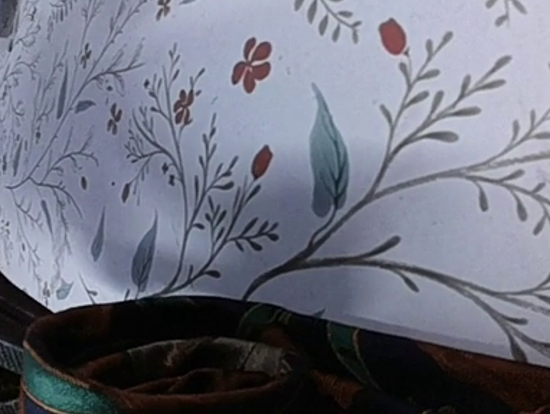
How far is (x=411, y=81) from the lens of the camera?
0.099 m

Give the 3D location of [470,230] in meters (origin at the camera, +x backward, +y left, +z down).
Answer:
(-0.088, -0.037, 0.004)

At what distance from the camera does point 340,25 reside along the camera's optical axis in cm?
11.4

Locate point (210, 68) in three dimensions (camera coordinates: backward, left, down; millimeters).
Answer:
(-153, 21, -44)

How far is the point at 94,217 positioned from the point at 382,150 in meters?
0.157

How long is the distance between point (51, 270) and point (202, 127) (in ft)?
0.556

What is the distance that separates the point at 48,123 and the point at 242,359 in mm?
239

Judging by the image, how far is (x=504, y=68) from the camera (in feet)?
0.273

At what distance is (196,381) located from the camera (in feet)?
0.303

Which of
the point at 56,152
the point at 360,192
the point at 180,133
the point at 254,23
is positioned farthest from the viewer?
the point at 56,152

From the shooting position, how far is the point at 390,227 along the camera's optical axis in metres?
0.102

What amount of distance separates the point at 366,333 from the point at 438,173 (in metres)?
0.038

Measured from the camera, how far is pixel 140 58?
0.192 metres

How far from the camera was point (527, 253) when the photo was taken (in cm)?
7.9

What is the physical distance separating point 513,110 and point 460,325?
0.139 feet

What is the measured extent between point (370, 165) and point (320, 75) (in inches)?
1.10

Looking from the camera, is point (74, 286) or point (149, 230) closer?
point (149, 230)

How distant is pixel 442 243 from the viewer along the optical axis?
0.093 m

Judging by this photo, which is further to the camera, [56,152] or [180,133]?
[56,152]

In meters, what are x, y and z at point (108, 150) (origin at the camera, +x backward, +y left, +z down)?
(-0.208, 0.073, -0.024)

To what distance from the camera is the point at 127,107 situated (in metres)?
0.196

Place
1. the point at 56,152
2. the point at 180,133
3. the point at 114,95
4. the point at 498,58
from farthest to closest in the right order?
the point at 56,152 → the point at 114,95 → the point at 180,133 → the point at 498,58

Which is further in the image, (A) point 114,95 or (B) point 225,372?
(A) point 114,95
